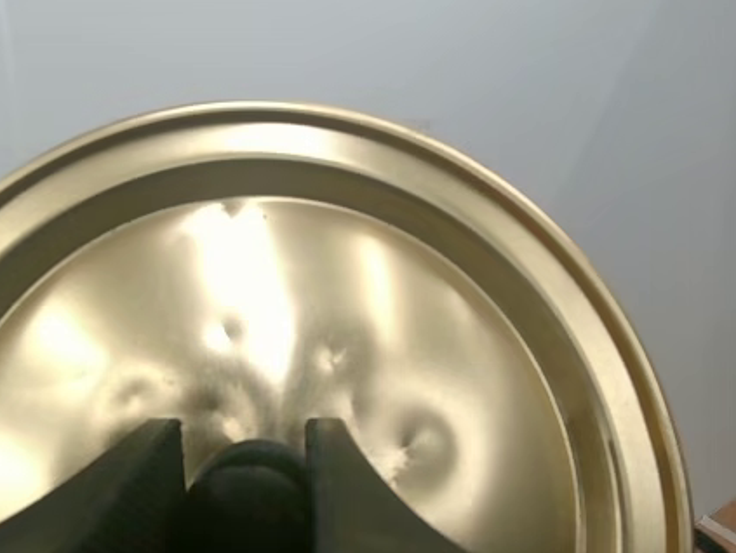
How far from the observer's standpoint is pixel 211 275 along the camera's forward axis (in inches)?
5.80

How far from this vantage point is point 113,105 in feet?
1.481

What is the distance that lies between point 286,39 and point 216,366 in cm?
40.1

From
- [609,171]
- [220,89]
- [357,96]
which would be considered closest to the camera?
[220,89]

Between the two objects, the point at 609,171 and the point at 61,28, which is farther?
the point at 609,171

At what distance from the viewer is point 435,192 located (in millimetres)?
146

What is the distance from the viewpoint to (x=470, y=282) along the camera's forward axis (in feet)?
0.501

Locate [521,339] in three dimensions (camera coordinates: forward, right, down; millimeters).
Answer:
(151, 33, 14)

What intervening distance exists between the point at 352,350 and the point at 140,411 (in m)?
0.047

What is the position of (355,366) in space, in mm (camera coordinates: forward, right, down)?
(147, -3, 19)

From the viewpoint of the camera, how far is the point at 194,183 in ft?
0.484

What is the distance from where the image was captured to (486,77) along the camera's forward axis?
561mm

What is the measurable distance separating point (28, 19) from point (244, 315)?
15.06 inches

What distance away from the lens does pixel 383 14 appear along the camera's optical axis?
51.9cm

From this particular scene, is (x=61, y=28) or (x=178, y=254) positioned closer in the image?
(x=178, y=254)

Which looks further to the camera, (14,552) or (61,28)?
(61,28)

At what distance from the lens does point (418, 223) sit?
5.95 inches

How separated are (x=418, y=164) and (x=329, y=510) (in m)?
0.085

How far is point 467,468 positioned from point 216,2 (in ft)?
1.376

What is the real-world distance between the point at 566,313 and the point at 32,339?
11.4 cm

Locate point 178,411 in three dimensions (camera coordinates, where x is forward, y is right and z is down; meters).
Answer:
(0.141, -0.040, 0.029)

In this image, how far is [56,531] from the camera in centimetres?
7.4

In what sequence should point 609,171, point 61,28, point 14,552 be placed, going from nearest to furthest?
point 14,552 < point 61,28 < point 609,171
